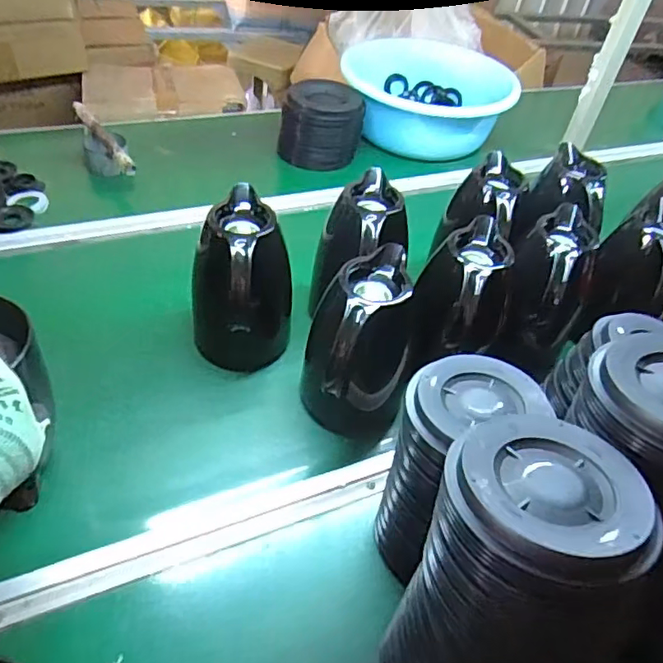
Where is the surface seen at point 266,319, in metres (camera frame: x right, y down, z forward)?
(-0.082, -0.015, 0.715)

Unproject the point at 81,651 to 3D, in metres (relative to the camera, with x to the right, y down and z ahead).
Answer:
(-0.219, 0.279, 0.492)

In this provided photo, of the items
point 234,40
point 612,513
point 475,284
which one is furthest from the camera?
point 234,40

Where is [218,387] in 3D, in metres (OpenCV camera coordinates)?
(-0.144, 0.071, 0.719)

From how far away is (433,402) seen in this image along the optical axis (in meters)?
0.465

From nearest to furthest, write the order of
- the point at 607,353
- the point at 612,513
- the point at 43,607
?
the point at 612,513 → the point at 607,353 → the point at 43,607

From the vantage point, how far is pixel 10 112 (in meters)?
1.508

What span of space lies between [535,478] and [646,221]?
0.583 metres

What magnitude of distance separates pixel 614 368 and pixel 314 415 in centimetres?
39.1

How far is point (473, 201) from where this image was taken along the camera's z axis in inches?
31.55

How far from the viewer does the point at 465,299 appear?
0.619 metres

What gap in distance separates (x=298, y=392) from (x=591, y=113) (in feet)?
3.056

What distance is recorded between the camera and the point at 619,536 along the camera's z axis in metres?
0.301

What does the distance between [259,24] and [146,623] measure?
2644 millimetres

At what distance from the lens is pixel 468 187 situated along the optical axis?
805mm

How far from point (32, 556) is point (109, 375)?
0.693 ft

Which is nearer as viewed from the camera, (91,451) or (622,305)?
(91,451)

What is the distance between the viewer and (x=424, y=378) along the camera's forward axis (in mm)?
482

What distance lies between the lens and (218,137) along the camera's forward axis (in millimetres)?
1171

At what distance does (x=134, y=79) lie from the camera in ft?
4.929

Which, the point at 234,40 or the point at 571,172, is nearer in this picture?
the point at 571,172

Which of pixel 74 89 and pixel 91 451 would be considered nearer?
pixel 91 451

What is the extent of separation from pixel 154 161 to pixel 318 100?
0.353 meters
